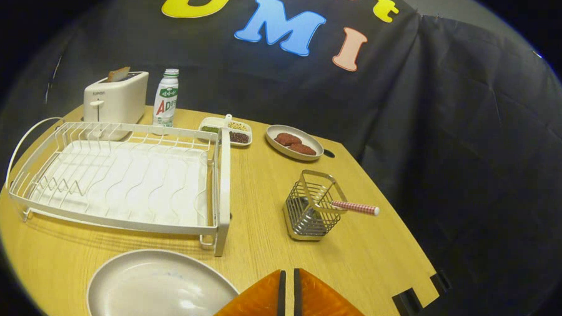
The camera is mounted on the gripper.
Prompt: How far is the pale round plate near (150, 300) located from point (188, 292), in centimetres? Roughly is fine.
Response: 5 centimeters

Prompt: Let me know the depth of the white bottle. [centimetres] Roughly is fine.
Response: 41 centimeters

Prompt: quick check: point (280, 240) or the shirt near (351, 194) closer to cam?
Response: not in view

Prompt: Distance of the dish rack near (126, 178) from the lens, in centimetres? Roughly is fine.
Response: 29 centimeters

